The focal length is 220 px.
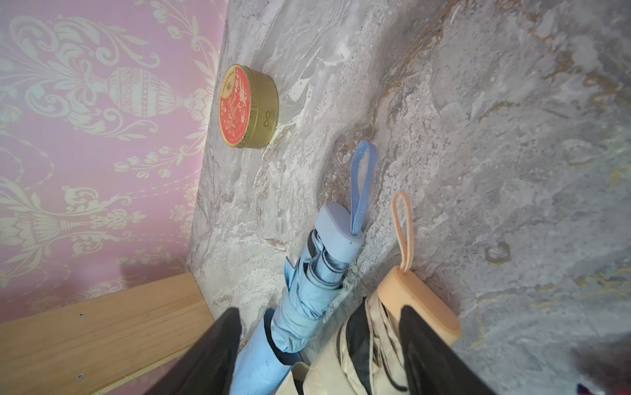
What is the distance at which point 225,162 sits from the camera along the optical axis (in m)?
0.41

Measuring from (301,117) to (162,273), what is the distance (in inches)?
26.82

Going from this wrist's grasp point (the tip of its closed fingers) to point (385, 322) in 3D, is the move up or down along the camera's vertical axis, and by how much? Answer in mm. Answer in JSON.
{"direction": "down", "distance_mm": 35}

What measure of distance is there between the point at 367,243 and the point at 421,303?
67mm

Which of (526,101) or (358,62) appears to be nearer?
(526,101)

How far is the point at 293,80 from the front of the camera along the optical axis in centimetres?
26.3

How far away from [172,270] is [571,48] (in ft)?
2.82

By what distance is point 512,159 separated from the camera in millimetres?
129

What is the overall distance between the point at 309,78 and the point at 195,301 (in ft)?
1.77

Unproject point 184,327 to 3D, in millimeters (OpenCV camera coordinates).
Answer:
(-279, 264, 470)

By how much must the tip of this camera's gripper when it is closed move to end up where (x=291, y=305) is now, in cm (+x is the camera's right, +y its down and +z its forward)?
(-2.4, 5.2, 12.4)

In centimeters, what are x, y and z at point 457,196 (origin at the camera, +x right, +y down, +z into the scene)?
(9.6, 0.2, 15.0)

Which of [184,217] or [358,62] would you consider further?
[184,217]

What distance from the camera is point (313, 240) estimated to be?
205 mm

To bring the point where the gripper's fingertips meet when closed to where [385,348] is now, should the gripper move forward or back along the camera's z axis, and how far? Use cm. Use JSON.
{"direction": "forward", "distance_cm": 6.2}

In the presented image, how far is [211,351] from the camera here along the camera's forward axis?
0.246 ft

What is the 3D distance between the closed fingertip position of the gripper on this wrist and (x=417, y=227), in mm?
111

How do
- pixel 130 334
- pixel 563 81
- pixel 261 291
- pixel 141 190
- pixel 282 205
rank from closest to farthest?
pixel 563 81 → pixel 282 205 → pixel 261 291 → pixel 130 334 → pixel 141 190

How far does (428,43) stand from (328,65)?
3.85 inches

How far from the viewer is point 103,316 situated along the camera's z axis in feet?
1.46

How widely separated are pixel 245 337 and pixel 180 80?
0.46m

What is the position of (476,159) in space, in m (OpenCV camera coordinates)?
(0.103, -0.020, 0.141)

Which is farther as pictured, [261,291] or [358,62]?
[261,291]

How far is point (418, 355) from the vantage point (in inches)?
3.16

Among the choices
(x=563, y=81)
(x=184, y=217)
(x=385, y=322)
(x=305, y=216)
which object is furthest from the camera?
(x=184, y=217)

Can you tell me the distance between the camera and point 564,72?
11.3 centimetres

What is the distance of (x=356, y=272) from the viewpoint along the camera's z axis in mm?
214
